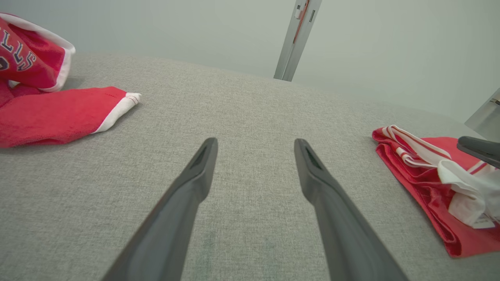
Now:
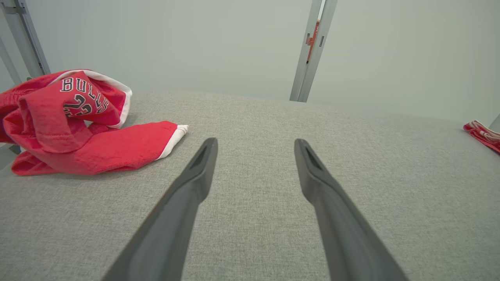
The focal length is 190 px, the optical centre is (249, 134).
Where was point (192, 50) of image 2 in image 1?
[167, 12]
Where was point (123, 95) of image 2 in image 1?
[62, 52]
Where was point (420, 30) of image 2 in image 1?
[415, 15]
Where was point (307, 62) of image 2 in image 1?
[295, 38]
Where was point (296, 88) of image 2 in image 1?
[282, 64]
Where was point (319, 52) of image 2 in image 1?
[309, 28]
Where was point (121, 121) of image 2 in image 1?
[57, 85]
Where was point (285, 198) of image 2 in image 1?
[246, 186]
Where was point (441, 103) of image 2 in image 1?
[424, 94]
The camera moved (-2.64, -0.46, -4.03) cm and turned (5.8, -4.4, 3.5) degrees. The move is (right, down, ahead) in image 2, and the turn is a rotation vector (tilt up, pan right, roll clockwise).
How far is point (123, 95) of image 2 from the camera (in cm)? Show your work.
In image 1: (62, 52)
Lens distortion: too large to triangulate
Estimated depth: about 29.3 cm
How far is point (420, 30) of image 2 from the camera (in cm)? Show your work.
In image 1: (415, 15)
Lens distortion: too large to triangulate
Estimated depth: about 64.6 cm
